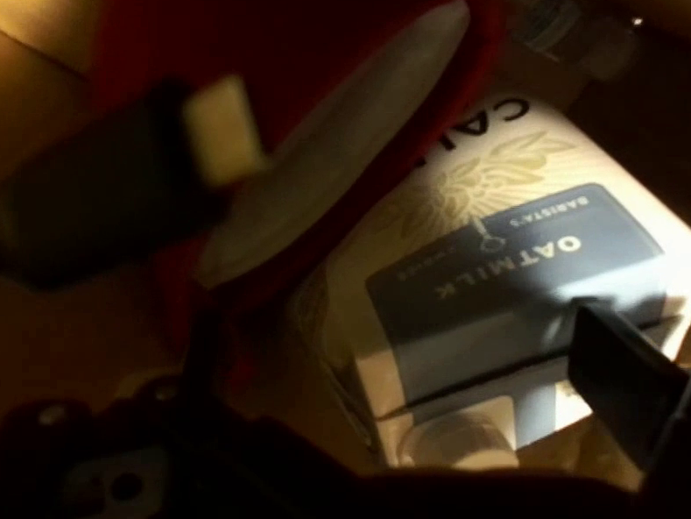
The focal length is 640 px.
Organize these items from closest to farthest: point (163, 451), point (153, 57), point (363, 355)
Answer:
1. point (163, 451)
2. point (363, 355)
3. point (153, 57)

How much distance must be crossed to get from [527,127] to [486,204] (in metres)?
0.038

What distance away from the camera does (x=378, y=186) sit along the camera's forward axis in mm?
220

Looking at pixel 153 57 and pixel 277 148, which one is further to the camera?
pixel 153 57

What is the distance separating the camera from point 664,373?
5.23 inches

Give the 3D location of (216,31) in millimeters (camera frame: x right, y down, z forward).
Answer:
(-43, -76, 210)

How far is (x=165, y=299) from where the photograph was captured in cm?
22.3

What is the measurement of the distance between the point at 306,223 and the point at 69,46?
0.188 metres

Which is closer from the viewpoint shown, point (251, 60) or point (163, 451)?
point (163, 451)

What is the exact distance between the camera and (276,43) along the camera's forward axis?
194mm

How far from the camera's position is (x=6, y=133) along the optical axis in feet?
0.836

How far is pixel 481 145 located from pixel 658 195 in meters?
0.082

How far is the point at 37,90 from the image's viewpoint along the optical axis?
11.50 inches

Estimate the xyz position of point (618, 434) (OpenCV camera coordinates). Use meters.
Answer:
(0.058, 0.038, 0.145)

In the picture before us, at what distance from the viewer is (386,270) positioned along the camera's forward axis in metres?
0.193

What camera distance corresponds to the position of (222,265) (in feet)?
0.709

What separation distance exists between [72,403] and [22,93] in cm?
22.6

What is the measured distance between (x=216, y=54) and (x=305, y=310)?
0.090m

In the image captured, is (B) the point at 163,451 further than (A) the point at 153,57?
No

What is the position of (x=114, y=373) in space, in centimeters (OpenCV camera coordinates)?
(-7.4, 3.6, 19.9)

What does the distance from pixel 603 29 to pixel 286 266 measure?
19.2cm

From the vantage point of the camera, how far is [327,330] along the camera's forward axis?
0.195 metres

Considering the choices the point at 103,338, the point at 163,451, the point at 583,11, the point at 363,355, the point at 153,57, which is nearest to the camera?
the point at 163,451
